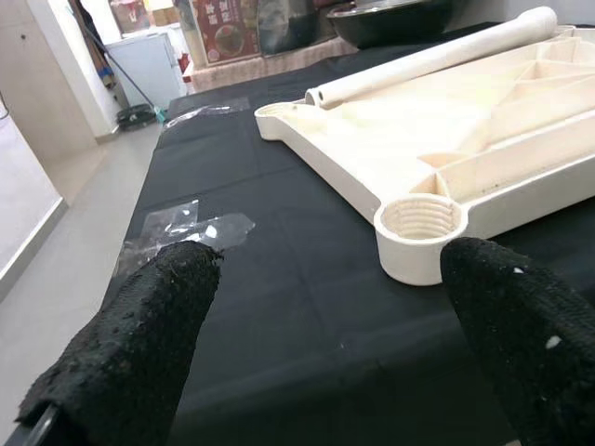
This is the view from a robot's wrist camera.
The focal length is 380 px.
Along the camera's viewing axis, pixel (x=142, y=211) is 16.2 in out.
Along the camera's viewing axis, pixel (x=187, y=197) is 16.4 in out.
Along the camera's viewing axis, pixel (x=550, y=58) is 20.9 in out.
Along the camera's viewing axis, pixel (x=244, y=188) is 16.0 in out.
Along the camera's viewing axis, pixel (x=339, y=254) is 11.1 in out.
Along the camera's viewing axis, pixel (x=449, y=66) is 20.6 in out.
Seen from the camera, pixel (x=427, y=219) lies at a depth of 9.5 in.
